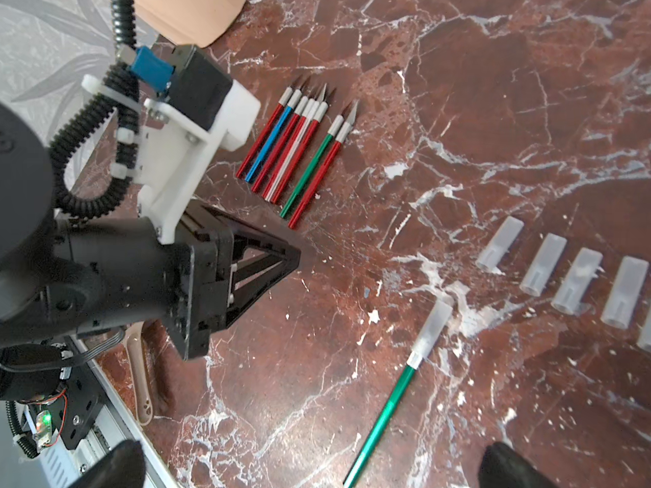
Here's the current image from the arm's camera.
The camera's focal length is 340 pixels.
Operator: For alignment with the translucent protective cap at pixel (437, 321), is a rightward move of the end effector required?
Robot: Yes.
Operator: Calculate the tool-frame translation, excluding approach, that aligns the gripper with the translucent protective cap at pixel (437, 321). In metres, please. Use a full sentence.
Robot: Aligning the claw with the translucent protective cap at pixel (437, 321) in the tool frame takes 0.092 m to the right and 0.060 m down.
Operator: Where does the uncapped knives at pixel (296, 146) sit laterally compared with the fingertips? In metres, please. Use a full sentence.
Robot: Taken left-right from the claw, the uncapped knives at pixel (296, 146) is located 0.015 m to the left.
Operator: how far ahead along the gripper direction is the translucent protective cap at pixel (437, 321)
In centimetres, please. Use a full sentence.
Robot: The approach-axis offset between the TCP and the translucent protective cap at pixel (437, 321) is 14.1 cm.
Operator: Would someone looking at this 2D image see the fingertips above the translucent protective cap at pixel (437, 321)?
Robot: No.
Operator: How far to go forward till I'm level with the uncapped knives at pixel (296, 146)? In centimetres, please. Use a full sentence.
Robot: Ignoring sideways offset, the uncapped knives at pixel (296, 146) is ahead of the fingertips along the gripper's pointing direction by 31.7 cm.
